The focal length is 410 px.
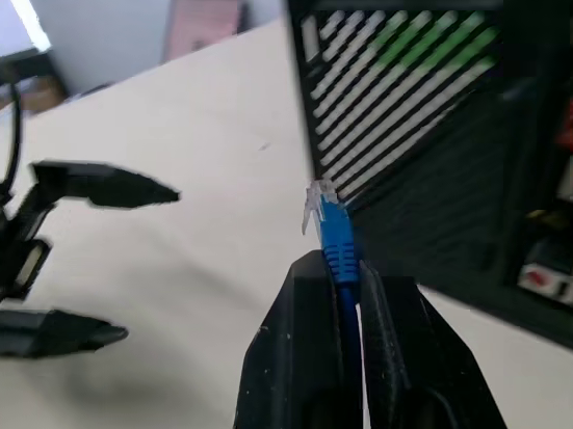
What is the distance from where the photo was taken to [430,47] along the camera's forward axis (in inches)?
6.64

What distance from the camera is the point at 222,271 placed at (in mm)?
287

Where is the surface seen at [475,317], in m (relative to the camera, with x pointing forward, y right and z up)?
(0.227, 0.107, -0.058)

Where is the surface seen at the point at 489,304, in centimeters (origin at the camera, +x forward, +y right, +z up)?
(22.7, 11.5, -5.2)

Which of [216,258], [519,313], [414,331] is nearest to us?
[414,331]

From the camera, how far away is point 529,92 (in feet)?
0.504

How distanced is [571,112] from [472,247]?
3.35 inches

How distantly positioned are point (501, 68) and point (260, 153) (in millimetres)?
265

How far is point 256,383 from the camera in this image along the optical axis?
2.38 inches

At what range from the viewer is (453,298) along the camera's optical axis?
23.8 cm

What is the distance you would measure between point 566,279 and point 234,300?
18.6cm

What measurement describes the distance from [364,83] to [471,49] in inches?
2.11

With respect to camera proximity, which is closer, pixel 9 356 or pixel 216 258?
pixel 9 356

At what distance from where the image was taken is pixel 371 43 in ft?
0.608

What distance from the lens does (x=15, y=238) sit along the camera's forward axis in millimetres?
213

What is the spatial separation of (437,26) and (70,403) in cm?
26.4

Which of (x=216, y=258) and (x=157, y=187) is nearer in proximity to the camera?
(x=157, y=187)

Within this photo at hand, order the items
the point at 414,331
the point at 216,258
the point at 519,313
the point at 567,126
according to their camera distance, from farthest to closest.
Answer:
1. the point at 216,258
2. the point at 519,313
3. the point at 567,126
4. the point at 414,331

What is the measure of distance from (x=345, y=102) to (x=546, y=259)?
0.125m

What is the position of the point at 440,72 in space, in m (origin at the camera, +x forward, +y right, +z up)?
(0.172, 0.065, 0.060)

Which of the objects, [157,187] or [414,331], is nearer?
[414,331]

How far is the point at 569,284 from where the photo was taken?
0.625 feet

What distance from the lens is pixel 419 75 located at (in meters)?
0.179
